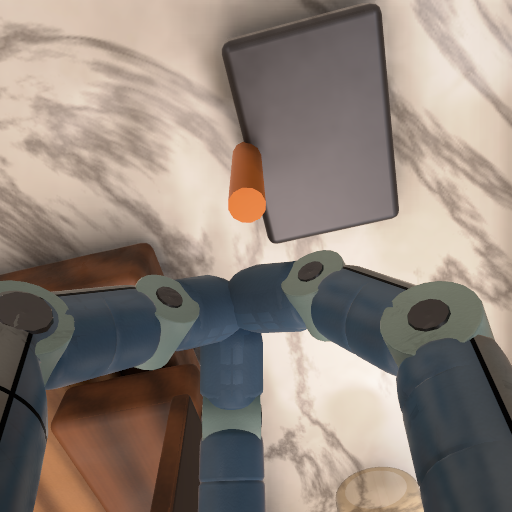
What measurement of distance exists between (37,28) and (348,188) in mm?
210

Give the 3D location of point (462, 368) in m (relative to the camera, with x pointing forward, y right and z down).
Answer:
(0.067, 0.031, 0.017)

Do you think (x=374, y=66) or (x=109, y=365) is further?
(x=374, y=66)

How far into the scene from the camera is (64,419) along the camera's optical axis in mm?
291

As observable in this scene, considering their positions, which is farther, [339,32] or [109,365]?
[339,32]

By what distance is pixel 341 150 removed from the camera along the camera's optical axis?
274 mm

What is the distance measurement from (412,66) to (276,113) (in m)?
0.094

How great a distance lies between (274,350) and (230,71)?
23.3cm

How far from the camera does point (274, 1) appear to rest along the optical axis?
10.26 inches

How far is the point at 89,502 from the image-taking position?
0.383 metres

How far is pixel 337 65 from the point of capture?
0.821ft

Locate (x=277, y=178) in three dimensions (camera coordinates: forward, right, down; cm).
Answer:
(28.2, 1.4, -4.9)

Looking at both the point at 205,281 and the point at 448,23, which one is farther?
the point at 448,23

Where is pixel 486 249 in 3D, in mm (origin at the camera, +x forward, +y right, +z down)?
(344, 177, -5)

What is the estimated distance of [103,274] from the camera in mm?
298

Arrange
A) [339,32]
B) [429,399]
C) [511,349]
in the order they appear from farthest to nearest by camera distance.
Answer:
[511,349] → [339,32] → [429,399]

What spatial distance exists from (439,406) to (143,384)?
266 millimetres

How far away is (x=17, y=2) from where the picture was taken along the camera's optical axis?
259 millimetres

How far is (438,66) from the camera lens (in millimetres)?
280

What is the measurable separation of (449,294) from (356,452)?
1.408ft

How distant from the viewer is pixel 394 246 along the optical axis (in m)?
0.341

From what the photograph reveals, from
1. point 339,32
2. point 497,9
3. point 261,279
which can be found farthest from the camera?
point 497,9

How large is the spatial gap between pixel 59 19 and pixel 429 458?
29.6cm
